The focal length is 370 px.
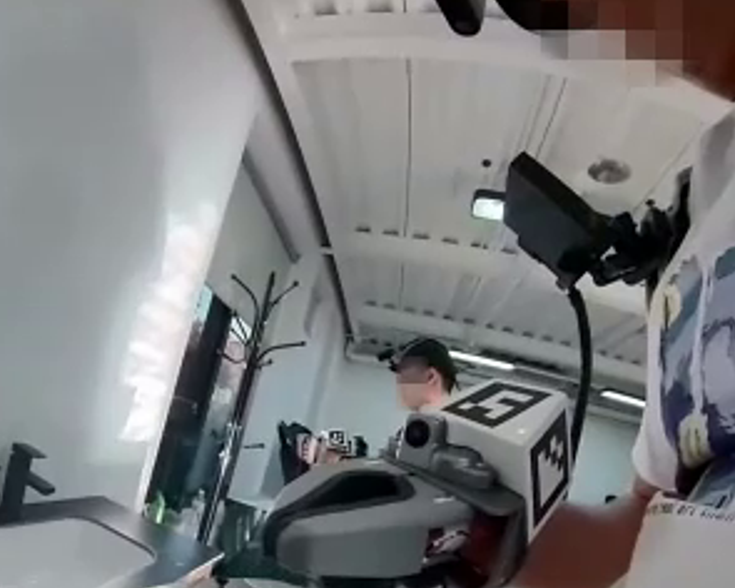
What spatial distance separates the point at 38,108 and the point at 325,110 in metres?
1.71

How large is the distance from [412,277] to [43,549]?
12.448 ft

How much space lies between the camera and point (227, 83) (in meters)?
1.51

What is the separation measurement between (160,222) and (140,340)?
0.40m

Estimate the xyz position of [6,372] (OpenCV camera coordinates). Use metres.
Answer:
(-0.778, 0.129, 0.566)

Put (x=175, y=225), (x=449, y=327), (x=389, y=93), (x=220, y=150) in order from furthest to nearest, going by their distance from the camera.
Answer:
(x=449, y=327) > (x=389, y=93) > (x=220, y=150) > (x=175, y=225)

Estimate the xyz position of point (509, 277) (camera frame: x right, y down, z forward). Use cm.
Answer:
(117.5, -15.8, 336.0)

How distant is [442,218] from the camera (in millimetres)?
3022

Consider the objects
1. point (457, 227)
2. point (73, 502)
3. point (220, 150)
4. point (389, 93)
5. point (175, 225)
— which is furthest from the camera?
point (457, 227)

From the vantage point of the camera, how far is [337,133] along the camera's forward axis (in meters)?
2.34

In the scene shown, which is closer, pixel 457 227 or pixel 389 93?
pixel 389 93

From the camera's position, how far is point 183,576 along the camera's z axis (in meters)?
0.59

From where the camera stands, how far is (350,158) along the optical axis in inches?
100.19

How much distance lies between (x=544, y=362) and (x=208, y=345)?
425.3cm

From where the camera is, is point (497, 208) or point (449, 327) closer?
point (497, 208)

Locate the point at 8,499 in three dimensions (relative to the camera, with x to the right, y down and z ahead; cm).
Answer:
(-76.8, 42.6, 48.6)

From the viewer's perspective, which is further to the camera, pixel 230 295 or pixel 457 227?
pixel 457 227

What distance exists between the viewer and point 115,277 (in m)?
0.94

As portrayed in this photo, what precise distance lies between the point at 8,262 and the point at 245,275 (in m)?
1.80

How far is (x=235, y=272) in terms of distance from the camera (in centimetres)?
222.4

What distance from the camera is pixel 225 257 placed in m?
2.08

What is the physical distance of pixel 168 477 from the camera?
1.72 meters

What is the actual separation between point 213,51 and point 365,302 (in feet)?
12.18
